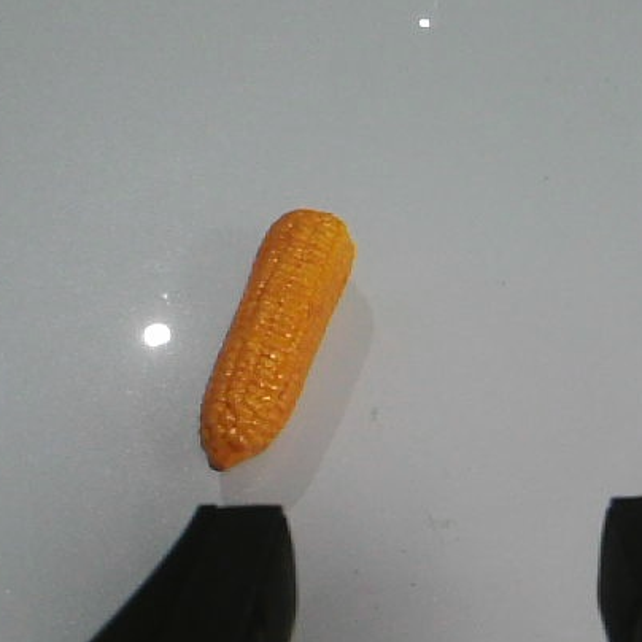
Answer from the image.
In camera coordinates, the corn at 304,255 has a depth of 14.3 in.
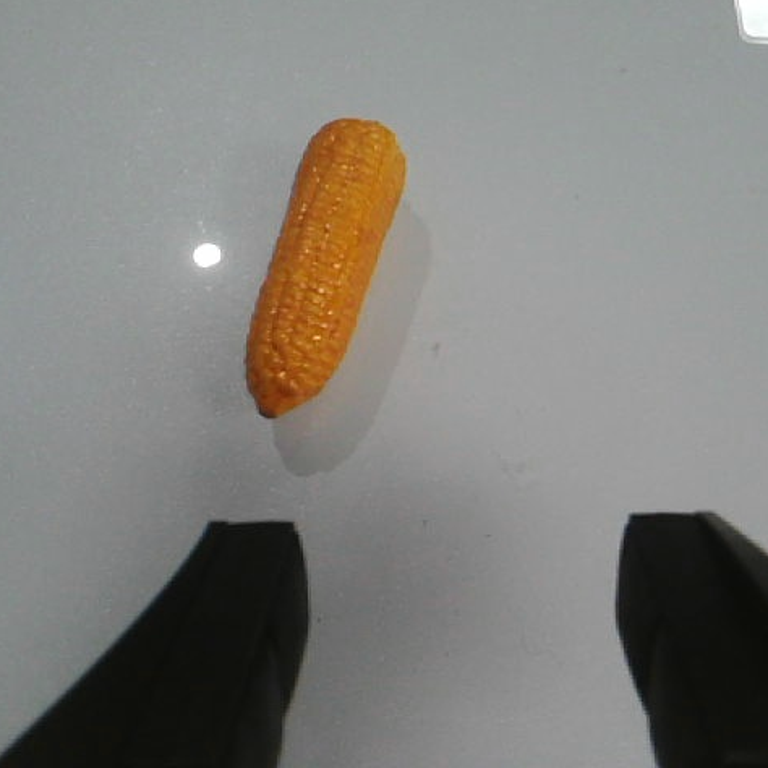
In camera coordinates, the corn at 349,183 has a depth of 12.6 in.
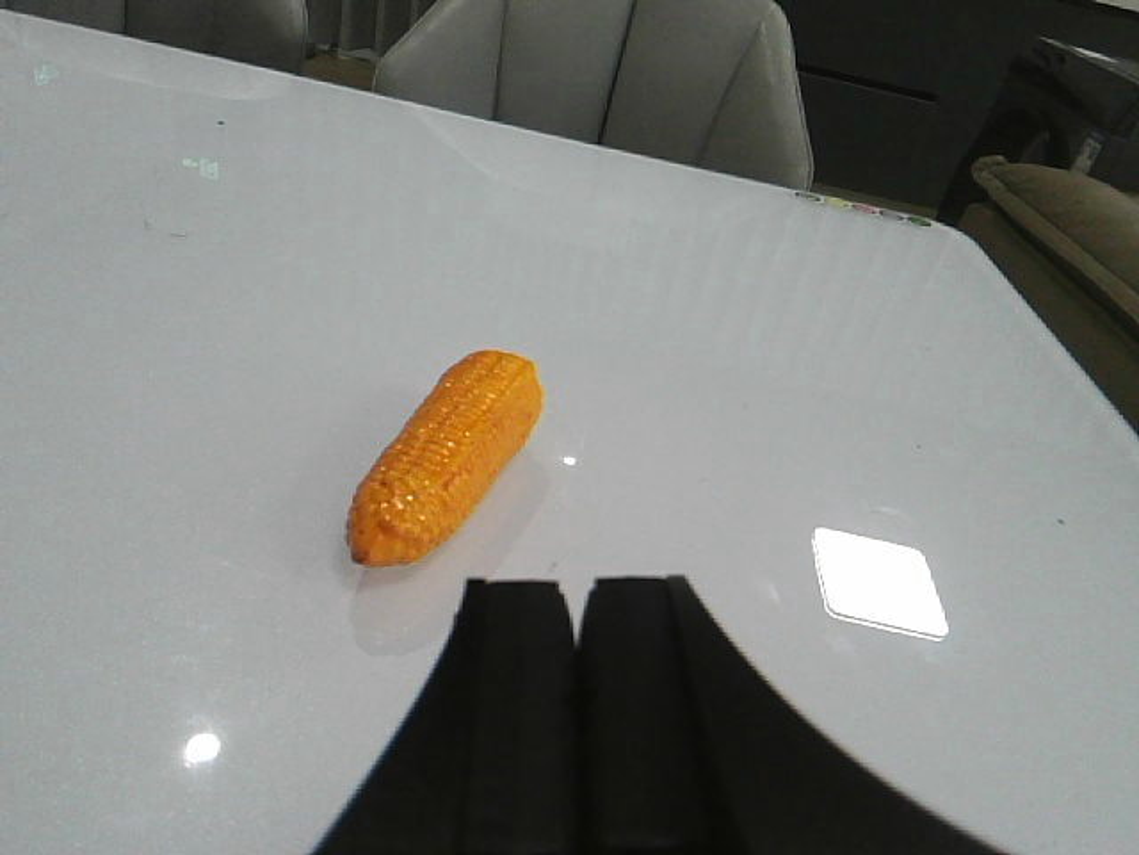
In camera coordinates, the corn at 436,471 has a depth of 12.9 in.
